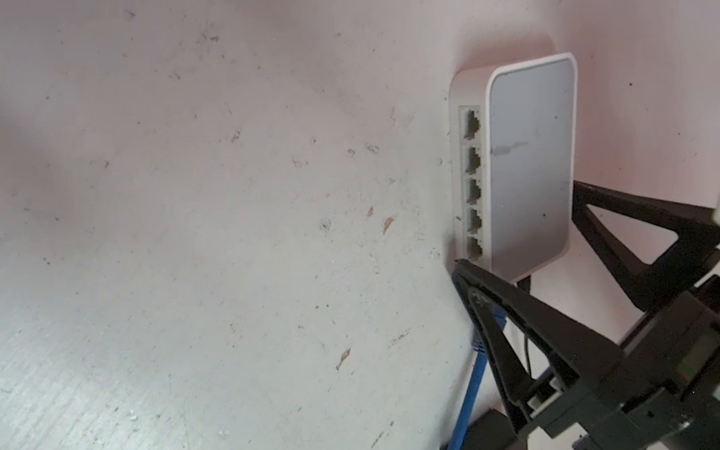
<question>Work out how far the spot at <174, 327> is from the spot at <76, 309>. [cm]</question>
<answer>Approximately 3 cm</answer>
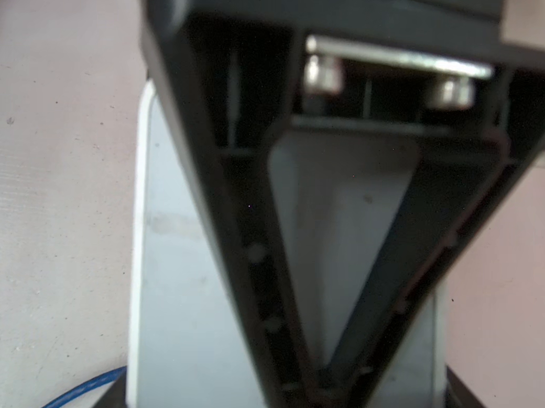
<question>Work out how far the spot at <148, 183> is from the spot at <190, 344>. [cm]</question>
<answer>Approximately 3 cm</answer>
